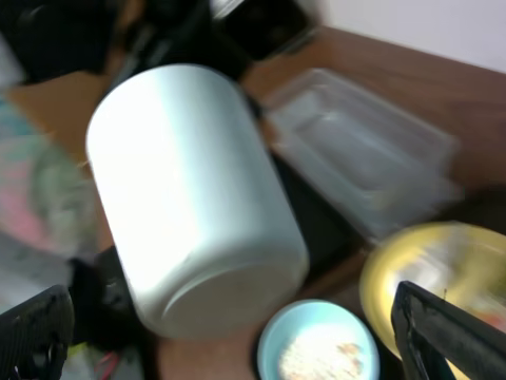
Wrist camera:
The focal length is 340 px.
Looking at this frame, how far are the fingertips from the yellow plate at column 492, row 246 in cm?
42 centimetres
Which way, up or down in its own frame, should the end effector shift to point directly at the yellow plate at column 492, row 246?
down
